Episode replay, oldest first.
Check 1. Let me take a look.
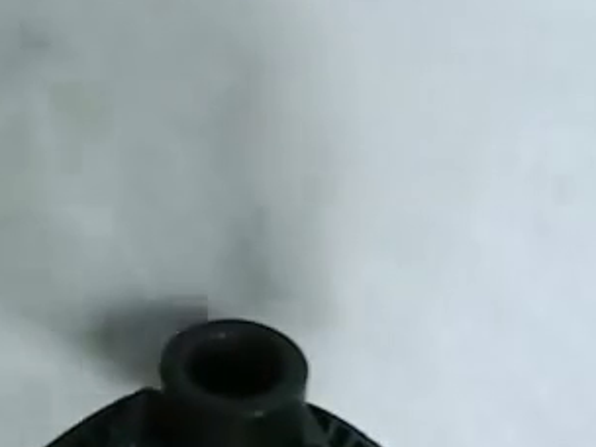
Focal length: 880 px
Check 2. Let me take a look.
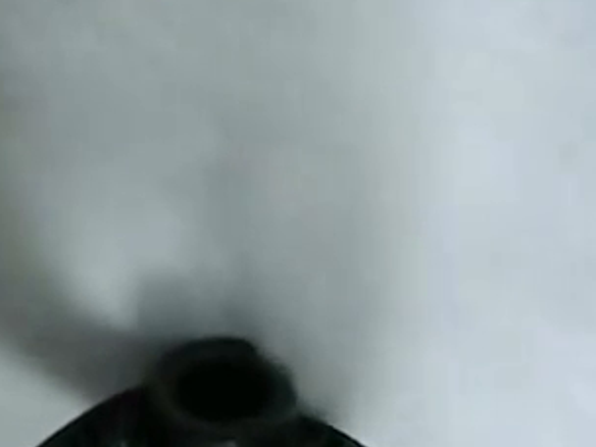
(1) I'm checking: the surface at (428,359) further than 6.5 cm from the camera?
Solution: Yes.
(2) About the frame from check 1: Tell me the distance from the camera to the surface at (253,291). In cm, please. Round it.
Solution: 12 cm.
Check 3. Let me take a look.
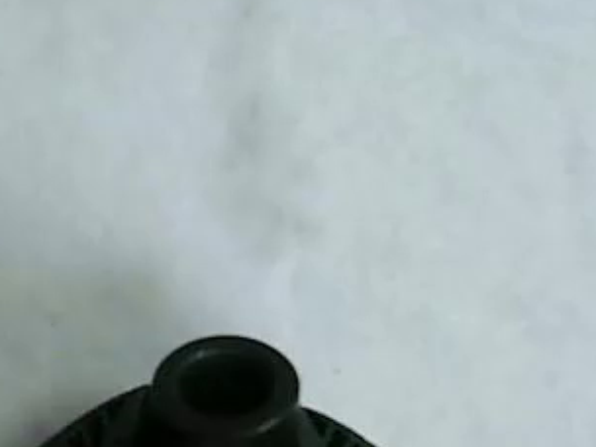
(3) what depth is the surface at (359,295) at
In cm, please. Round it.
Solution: 14 cm.
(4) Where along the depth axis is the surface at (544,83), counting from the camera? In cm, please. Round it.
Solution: 16 cm.
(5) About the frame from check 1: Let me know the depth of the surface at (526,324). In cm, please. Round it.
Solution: 12 cm.
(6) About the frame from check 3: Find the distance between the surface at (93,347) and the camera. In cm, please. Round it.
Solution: 13 cm.
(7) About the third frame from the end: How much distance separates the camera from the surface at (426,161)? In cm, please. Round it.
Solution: 11 cm.
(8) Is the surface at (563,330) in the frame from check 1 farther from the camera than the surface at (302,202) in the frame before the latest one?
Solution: Yes.
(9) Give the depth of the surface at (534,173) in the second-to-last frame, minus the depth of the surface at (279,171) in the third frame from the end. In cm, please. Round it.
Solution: -3 cm.
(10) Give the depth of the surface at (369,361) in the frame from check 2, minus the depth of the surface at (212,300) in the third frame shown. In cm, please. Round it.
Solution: -3 cm.
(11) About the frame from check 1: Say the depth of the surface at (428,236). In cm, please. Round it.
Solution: 12 cm.
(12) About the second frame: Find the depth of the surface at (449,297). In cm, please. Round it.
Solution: 10 cm.
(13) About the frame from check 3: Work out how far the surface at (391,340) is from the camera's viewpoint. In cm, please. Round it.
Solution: 14 cm.
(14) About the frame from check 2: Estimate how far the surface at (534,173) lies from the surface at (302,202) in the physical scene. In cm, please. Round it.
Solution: 2 cm.
